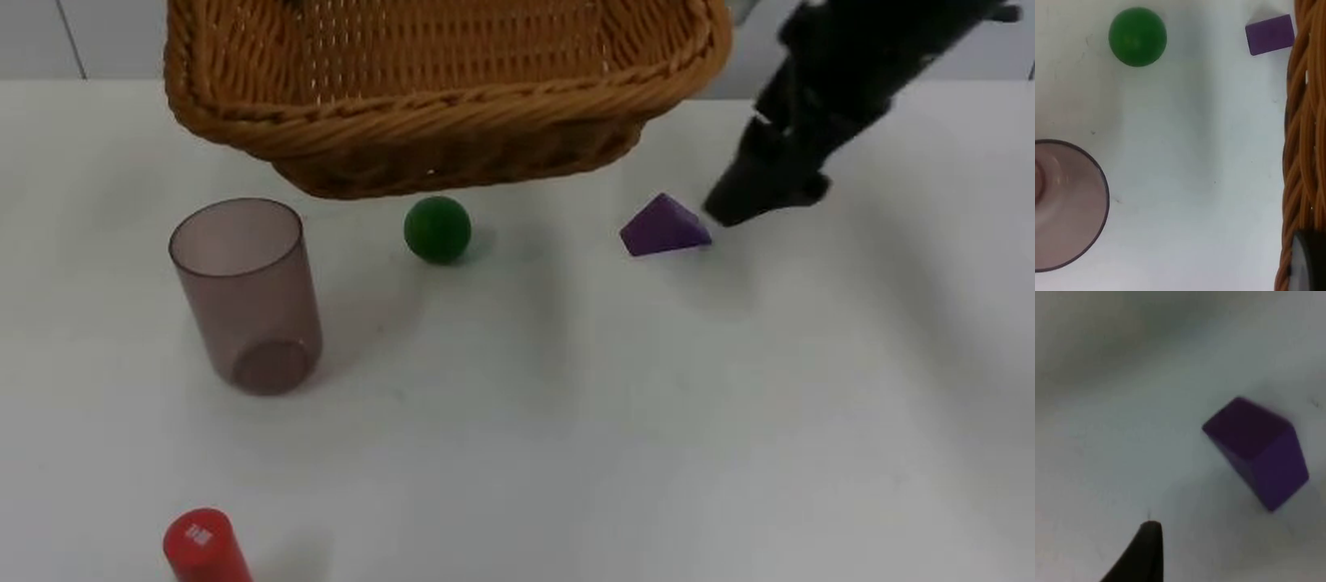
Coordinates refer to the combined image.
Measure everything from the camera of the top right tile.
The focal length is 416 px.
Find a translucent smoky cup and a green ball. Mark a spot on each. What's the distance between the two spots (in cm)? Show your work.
Translucent smoky cup: pixel (1041, 205), depth ~ 31.2 cm
Green ball: pixel (1137, 36), depth ~ 31.2 cm
Gap in the image plane ~ 14.5 cm
Depth gap = 31.2 - 31.2 = 0.0 cm
Distance = sqrt(gap in the image plane**2 + depth gap**2) = sqrt(14.5**2 + 0.0**2) = 14.5 cm
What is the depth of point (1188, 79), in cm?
37.6
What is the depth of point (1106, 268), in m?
0.340
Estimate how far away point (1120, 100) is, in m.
0.344
